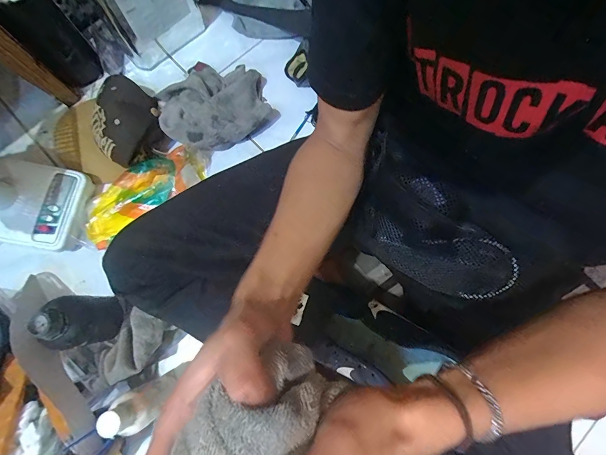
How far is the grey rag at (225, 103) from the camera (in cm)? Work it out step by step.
Endpoints: (159, 115), (280, 115)
Actual size ~ 22.6 cm
Size in pixels = 280 - 159 = 121 px
Focal length ~ 320 px
Distance = focal length * actual size / size in pixels = 320 * 22.6 / 121 = 59.8 cm
